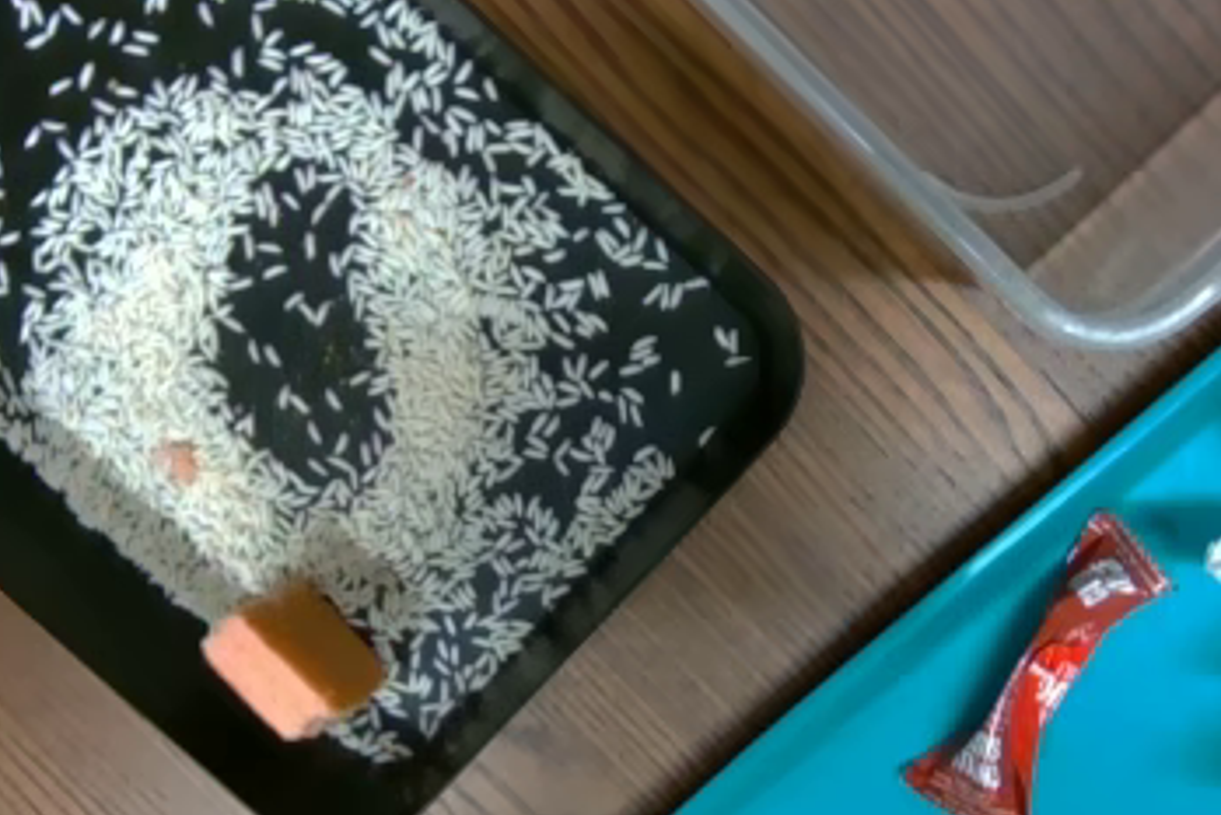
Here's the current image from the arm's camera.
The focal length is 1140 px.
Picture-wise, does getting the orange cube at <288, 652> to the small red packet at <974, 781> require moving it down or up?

down

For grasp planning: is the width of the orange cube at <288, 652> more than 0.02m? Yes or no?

yes

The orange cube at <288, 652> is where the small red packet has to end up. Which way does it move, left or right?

left

